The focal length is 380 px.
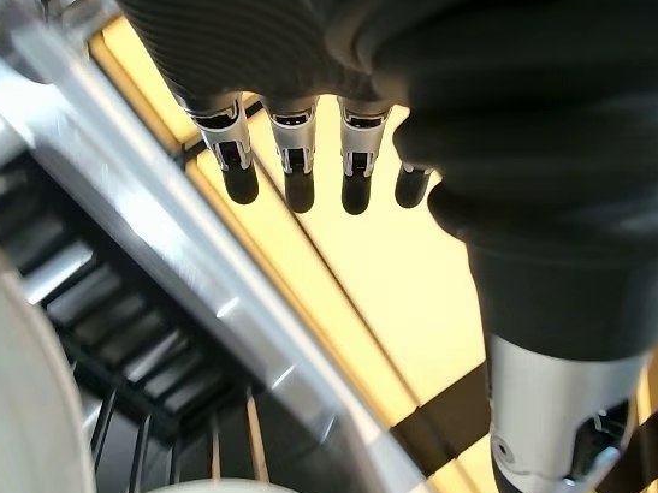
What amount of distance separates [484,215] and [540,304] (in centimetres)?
1.9

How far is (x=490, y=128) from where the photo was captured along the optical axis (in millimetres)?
57

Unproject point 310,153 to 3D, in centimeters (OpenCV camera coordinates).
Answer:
(-0.8, -4.3, 17.8)

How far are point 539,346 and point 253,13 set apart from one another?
0.082 metres

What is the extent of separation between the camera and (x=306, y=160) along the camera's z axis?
180 mm

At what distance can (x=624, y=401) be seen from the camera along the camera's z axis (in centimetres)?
7.7

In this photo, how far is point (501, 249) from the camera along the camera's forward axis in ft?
0.215

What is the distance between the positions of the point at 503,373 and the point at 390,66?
68 millimetres

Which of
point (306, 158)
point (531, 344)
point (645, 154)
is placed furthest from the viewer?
point (306, 158)

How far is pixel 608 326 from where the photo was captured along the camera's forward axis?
64 mm

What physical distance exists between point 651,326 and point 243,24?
90 mm

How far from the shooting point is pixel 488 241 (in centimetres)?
6.6

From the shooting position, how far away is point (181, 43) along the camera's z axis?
83mm

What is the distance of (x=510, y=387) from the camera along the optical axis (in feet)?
0.278

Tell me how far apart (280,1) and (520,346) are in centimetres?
7.8

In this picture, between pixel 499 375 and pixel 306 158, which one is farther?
pixel 306 158

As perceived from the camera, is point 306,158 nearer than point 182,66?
No

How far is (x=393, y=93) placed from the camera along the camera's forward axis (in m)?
0.068

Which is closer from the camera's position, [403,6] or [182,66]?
[403,6]

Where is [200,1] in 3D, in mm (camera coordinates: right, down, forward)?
(-23, -44, 72)

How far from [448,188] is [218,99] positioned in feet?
0.251

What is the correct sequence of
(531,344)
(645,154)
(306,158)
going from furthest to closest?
(306,158) > (531,344) > (645,154)

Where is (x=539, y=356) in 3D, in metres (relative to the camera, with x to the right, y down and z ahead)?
(0.041, 0.022, 0.073)
